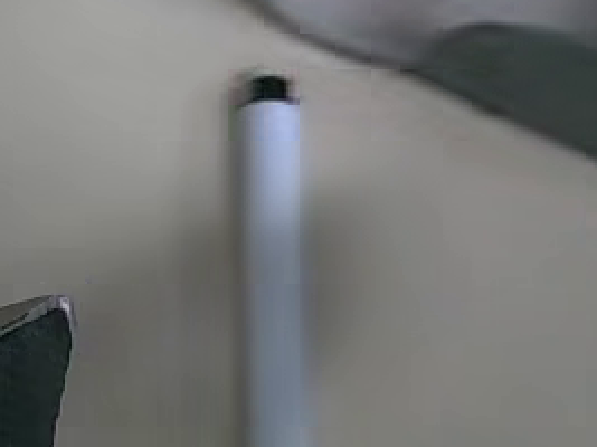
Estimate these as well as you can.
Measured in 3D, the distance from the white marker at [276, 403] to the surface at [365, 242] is three centimetres.
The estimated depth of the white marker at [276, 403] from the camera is fourteen centimetres.
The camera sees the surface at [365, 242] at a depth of fifteen centimetres.
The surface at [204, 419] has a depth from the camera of fourteen centimetres.
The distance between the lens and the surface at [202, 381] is fourteen centimetres.
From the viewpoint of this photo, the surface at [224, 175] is fifteen centimetres away.
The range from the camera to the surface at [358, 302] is fifteen centimetres.
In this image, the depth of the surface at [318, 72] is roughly sixteen centimetres.
